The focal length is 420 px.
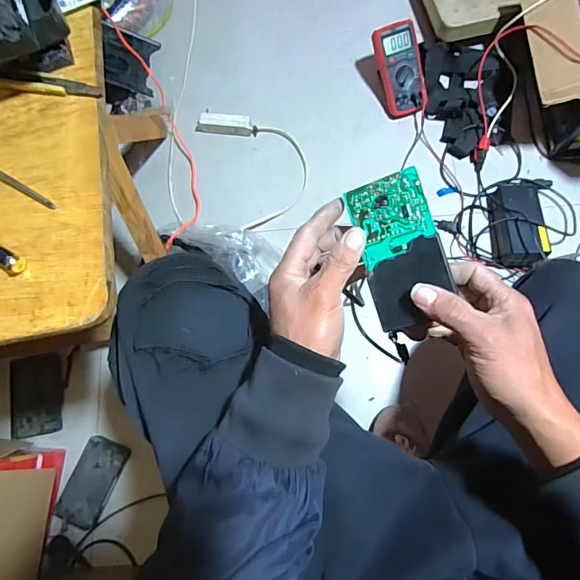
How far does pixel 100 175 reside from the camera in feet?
1.273

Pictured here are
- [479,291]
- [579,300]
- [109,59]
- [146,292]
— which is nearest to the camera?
[479,291]

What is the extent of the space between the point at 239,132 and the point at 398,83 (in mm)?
372

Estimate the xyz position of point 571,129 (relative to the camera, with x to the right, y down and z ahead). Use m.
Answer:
(0.569, -0.324, 0.803)

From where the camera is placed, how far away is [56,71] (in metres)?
0.414

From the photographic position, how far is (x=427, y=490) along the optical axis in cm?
39.2

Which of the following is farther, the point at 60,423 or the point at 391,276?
the point at 60,423

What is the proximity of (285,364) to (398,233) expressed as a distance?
0.469 ft

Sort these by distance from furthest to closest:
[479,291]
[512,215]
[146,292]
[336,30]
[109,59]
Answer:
[336,30] → [109,59] → [512,215] → [146,292] → [479,291]

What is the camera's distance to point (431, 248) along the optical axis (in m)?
0.334

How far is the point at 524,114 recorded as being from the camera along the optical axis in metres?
0.908

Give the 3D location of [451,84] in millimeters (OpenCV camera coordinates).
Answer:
(379, -480, 951)

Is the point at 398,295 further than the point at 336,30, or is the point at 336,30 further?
the point at 336,30

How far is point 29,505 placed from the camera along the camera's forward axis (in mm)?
739

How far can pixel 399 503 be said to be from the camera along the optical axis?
0.383 meters

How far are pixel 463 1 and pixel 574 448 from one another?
98.0 centimetres

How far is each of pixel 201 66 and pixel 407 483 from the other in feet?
3.409

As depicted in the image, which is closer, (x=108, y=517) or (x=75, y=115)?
(x=75, y=115)

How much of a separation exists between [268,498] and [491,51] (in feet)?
3.370

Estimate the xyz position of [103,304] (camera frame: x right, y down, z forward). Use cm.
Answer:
(-15.1, 1.2, 36.1)

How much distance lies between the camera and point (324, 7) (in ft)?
3.471

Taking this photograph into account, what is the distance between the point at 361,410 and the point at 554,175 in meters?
0.663

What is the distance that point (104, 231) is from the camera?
376 mm
